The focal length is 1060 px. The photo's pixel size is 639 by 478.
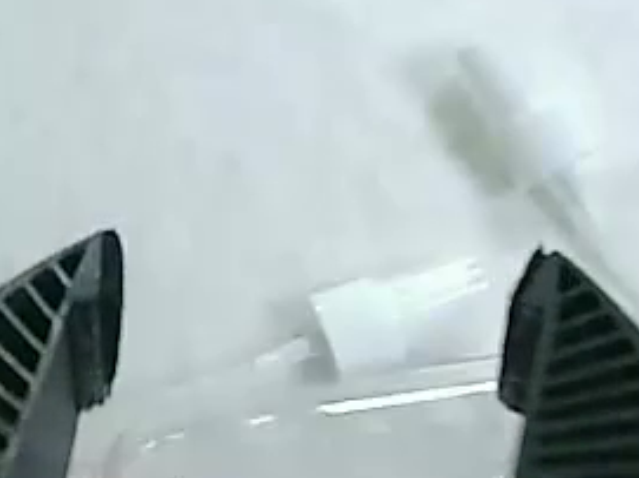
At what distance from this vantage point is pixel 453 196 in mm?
293

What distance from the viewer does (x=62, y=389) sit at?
0.395 feet

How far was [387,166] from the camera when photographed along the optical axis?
297 mm

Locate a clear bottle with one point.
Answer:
(319,469)

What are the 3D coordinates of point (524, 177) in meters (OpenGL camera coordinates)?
(0.054, 0.017, -0.289)

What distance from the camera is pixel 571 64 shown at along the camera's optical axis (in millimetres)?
304

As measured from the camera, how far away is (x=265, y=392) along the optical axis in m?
0.279

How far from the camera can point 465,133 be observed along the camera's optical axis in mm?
299

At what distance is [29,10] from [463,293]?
0.506 feet

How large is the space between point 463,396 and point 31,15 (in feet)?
0.551

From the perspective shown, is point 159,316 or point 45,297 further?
point 159,316

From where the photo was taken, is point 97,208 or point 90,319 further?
point 97,208

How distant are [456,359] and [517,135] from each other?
6.0cm

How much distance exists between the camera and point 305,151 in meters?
0.299

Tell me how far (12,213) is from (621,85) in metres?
0.173

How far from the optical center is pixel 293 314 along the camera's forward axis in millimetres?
285

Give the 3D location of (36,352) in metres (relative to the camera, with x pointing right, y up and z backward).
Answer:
(-0.031, -0.012, -0.114)

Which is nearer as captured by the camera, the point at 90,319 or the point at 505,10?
the point at 90,319
